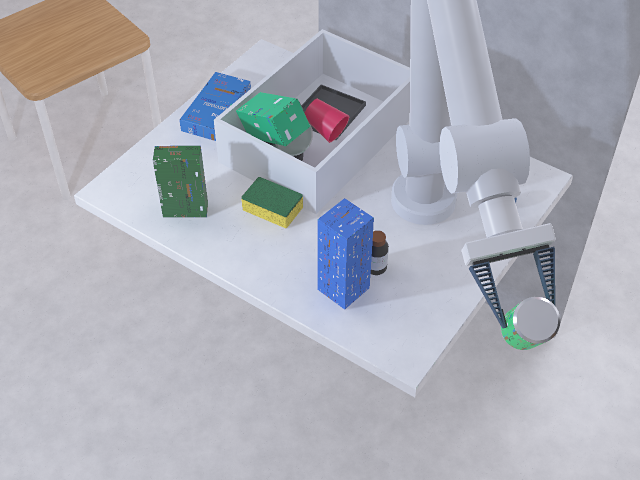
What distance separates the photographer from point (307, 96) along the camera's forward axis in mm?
2194

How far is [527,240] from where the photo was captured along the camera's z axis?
1.397 meters

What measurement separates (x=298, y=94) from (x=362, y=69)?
0.158 m

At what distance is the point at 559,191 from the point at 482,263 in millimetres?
661

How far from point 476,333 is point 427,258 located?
3.380 feet

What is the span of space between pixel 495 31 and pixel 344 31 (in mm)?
457

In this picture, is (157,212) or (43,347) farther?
(43,347)

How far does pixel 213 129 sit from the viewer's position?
207.5 cm

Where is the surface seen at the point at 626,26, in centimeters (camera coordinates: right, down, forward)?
(65.0, -45.3, 203.1)

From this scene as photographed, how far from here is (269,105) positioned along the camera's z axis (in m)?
1.951

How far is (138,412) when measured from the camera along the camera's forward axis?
2.669 meters

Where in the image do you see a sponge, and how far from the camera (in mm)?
(272,202), 1923 mm

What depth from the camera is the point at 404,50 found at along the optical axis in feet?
8.042

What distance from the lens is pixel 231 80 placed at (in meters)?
2.182

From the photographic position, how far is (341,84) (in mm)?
2222

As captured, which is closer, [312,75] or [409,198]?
[409,198]

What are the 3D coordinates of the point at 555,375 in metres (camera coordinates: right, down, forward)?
(0.676, 0.389, 2.750)

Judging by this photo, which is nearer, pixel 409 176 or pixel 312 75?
pixel 409 176
